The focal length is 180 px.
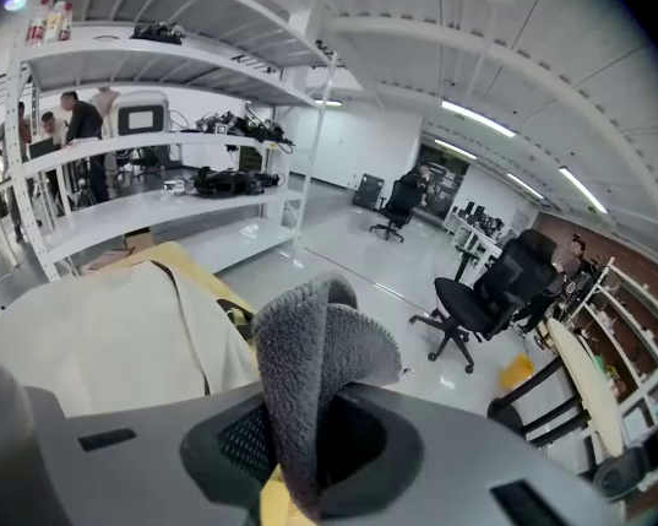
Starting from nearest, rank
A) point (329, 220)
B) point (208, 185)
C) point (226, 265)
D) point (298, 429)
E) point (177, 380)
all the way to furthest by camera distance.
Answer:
point (298, 429) < point (177, 380) < point (208, 185) < point (226, 265) < point (329, 220)

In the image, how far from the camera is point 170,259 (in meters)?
0.340

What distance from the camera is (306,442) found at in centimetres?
5.8

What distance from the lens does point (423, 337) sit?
1.443m

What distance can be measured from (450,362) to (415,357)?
1.180ft

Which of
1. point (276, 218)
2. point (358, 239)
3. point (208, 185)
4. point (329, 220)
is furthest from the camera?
point (329, 220)

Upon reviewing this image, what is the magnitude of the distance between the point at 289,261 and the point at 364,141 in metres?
4.513

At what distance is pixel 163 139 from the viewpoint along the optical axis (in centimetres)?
57.1

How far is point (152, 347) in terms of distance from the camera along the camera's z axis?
0.115 meters

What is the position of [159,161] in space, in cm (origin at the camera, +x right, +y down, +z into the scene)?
(-387.2, -258.9, 312.3)

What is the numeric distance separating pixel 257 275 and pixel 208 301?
142.5 centimetres

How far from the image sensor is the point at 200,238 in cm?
145.9

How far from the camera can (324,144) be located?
4995 millimetres

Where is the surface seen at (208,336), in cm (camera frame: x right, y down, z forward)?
(-11.6, 7.0, 14.8)

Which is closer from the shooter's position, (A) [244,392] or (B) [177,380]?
(A) [244,392]

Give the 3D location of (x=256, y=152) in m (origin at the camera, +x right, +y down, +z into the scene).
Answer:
(-1.812, -2.959, 4.360)

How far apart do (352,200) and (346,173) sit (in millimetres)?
815

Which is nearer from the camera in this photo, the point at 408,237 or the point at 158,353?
the point at 158,353

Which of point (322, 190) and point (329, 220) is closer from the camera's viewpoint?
point (329, 220)

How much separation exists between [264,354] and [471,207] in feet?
19.415

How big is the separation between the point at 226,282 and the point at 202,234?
59.1 cm

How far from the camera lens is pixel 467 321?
1.050 metres

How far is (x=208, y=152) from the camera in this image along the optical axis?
11.793ft
